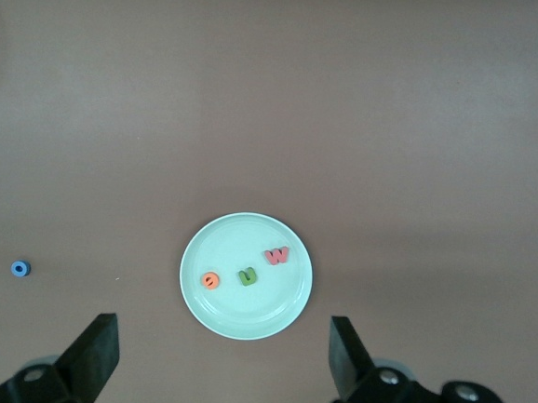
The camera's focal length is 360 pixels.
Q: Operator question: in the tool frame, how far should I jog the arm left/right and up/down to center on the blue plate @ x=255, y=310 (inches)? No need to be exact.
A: Move the gripper 1in to the right and 7in down.
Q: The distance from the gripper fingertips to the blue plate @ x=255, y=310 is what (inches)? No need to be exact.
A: About 16in straight-line.
